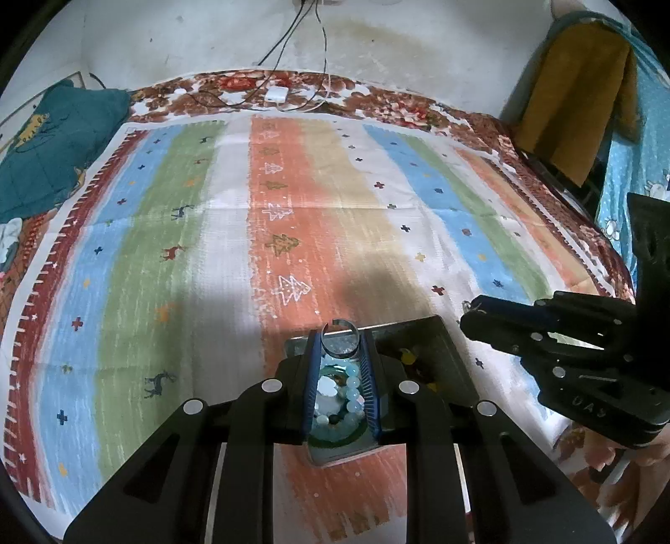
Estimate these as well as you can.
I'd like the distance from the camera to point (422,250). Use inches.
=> About 14.4 inches.
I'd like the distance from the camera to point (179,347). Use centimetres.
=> Depth: 20.2 centimetres.
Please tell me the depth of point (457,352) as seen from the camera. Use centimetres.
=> Roughly 19.9 centimetres.
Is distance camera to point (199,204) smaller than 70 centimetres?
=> Yes
